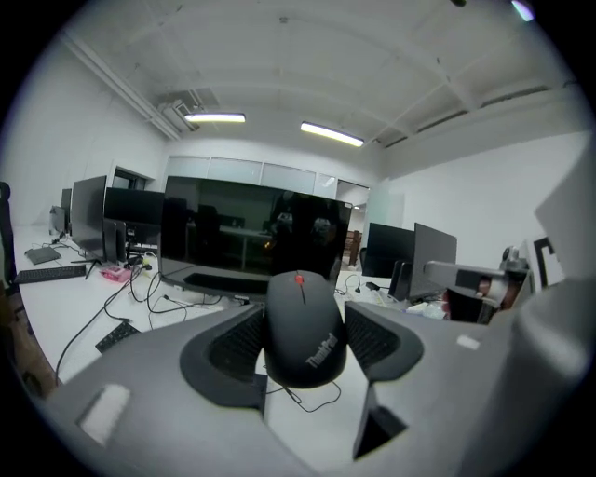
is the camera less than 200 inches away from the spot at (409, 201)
Yes

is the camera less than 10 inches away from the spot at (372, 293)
No

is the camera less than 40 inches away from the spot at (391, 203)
No

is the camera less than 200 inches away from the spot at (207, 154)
Yes

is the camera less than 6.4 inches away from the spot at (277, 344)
Yes

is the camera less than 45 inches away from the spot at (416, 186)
No

